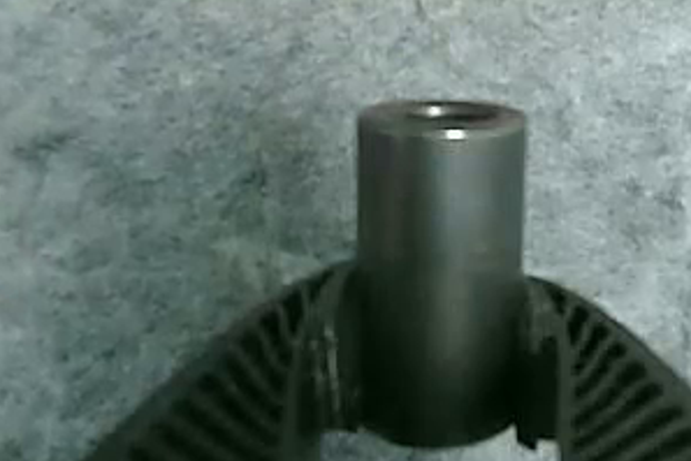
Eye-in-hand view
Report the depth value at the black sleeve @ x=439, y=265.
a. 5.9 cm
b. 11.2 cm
b
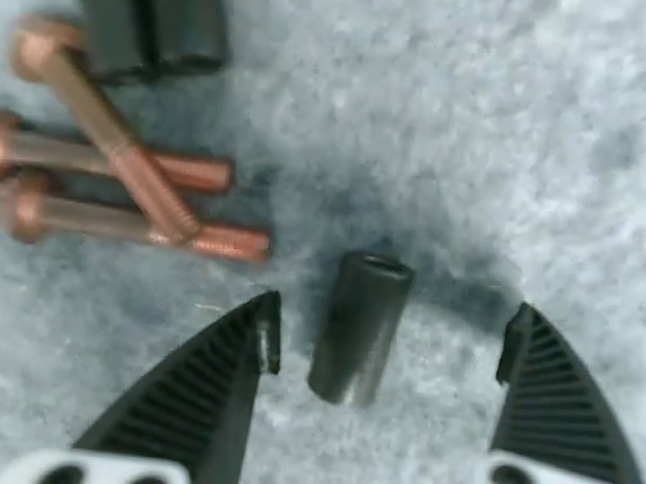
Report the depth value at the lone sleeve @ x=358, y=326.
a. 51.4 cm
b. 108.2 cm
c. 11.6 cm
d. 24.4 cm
c
